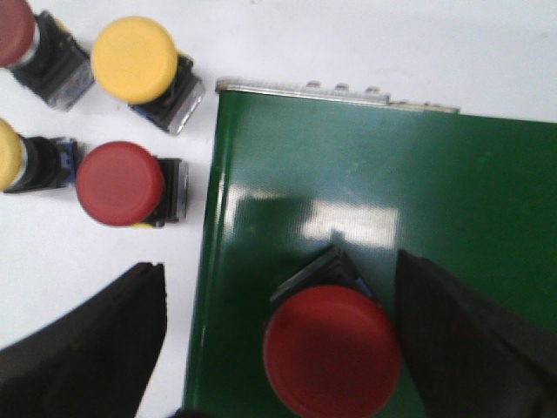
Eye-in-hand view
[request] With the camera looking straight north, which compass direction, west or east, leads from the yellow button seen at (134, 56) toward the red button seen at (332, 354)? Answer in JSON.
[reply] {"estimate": "east"}
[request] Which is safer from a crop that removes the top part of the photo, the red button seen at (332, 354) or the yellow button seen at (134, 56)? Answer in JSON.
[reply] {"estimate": "the red button"}
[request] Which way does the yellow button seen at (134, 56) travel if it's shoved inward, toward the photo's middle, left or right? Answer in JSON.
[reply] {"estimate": "right"}
